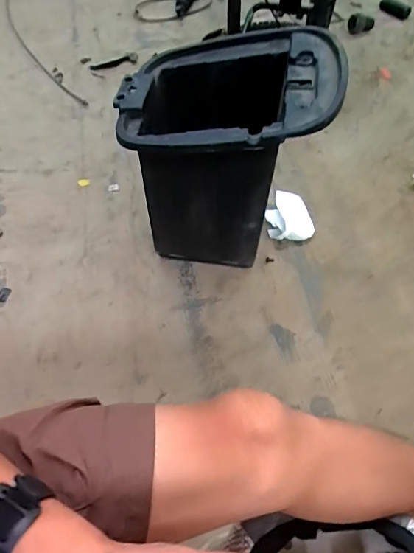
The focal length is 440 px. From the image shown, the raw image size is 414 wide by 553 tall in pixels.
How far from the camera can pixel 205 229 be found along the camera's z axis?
72.9 centimetres

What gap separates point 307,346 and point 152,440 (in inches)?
16.82

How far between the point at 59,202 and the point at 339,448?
2.393 feet

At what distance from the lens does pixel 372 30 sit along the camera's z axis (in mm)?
1307

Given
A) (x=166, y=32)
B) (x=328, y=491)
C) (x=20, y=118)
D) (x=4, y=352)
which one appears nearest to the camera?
(x=328, y=491)

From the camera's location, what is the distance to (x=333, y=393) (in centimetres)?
69.5

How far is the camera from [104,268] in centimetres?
83.5

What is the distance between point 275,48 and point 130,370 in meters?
0.55

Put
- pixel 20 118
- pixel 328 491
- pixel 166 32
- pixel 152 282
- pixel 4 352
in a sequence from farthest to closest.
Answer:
pixel 166 32 → pixel 20 118 → pixel 152 282 → pixel 4 352 → pixel 328 491

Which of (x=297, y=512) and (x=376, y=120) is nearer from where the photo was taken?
(x=297, y=512)

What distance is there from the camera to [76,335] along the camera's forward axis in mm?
757

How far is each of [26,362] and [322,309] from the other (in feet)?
1.71

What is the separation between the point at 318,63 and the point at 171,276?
434 millimetres

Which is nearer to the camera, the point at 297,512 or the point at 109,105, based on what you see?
the point at 297,512

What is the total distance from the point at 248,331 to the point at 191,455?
0.40 m

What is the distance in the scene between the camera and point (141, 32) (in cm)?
128.1

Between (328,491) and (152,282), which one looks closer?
(328,491)

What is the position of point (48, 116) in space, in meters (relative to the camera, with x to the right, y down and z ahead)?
(-0.379, -0.380, 1.038)

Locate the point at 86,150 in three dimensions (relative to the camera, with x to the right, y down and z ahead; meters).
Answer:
(-0.268, -0.279, 0.967)

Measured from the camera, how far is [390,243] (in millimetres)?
857

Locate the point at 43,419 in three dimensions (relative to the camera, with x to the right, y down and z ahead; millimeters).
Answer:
(-144, 126, 384)

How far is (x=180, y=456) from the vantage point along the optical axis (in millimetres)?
367

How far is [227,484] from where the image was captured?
1.220ft
